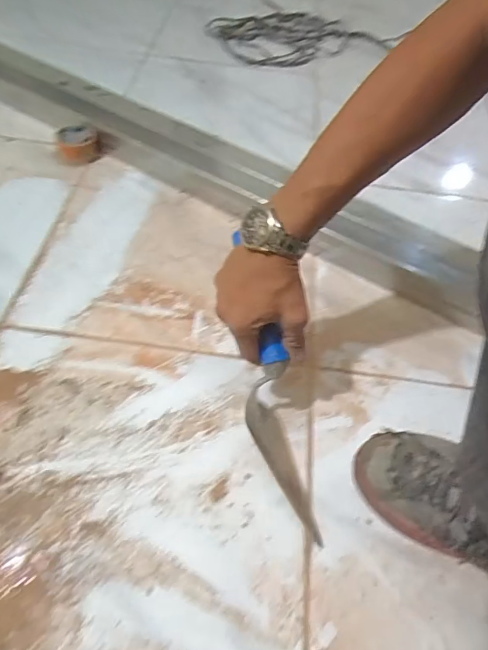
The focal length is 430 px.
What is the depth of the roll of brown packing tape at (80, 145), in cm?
76.8
